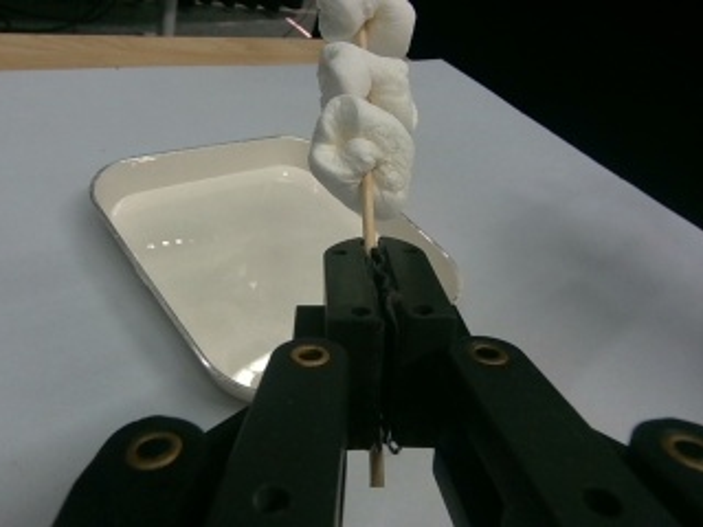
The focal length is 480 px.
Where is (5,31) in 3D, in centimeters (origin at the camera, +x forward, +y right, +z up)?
(145.4, -110.7, 74.2)

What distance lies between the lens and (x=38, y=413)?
0.512ft

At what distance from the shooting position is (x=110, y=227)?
0.20 meters

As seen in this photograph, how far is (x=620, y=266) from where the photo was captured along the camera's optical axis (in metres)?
0.36

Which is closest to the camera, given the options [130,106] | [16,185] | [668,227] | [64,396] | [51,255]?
[64,396]

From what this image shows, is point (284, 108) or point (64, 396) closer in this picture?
point (64, 396)

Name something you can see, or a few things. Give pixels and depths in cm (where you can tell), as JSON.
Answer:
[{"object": "wooden skewer", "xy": [365, 207]}, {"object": "top marshmallow", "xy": [365, 23], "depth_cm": 13.1}]

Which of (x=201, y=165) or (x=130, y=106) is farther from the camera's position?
(x=130, y=106)

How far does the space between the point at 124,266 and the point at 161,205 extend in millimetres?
47

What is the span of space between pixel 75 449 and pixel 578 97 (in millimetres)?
869

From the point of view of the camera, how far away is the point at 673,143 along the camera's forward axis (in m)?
0.72

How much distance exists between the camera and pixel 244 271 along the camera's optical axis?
23.3 centimetres

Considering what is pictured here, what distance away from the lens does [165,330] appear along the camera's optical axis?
19.6 centimetres

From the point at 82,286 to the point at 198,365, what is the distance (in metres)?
0.06

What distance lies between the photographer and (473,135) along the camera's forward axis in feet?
1.49

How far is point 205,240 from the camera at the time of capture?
0.784ft

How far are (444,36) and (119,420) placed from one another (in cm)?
101.7

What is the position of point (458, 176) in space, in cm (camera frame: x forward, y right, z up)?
(38.3, 8.4, 6.9)
